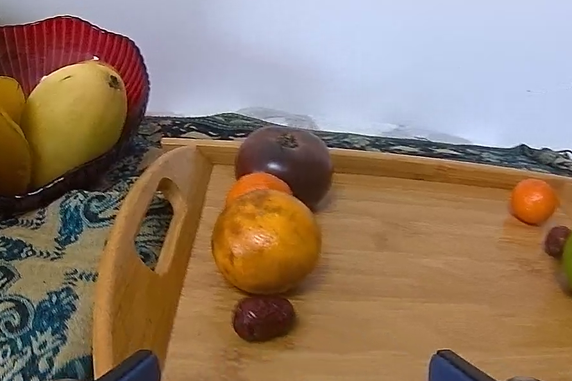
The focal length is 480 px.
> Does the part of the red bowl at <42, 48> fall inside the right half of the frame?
no
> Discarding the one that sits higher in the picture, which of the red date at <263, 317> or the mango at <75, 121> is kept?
the red date
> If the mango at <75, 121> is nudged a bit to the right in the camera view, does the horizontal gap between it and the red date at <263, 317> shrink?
yes
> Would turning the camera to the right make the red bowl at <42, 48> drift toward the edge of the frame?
yes
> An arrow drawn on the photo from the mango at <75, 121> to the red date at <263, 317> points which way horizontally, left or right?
right
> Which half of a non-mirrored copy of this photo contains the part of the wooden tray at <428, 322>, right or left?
right
